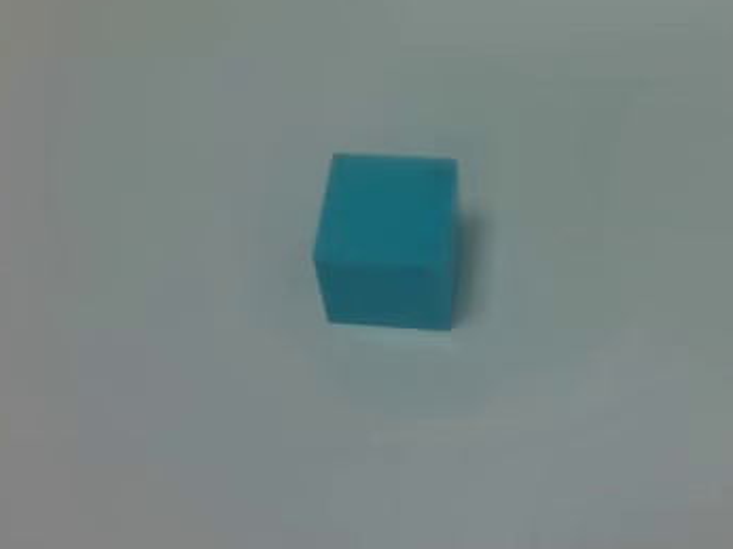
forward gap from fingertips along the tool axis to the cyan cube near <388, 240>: 247 mm
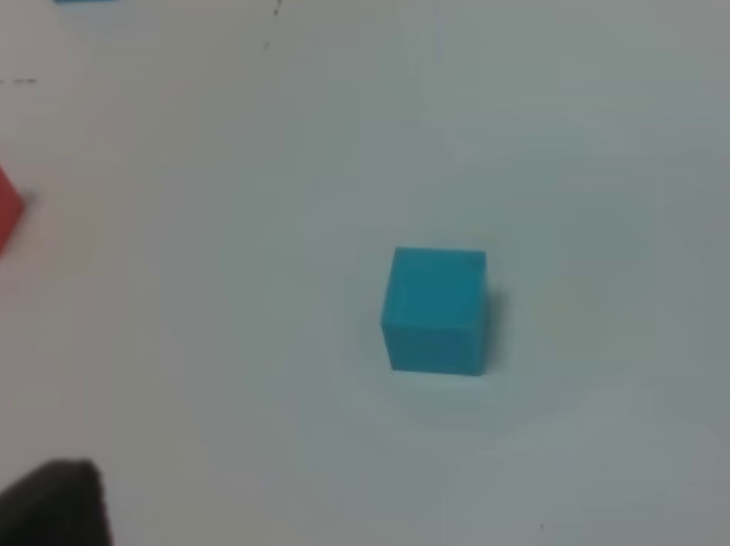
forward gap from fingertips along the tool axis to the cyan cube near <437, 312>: 246 mm
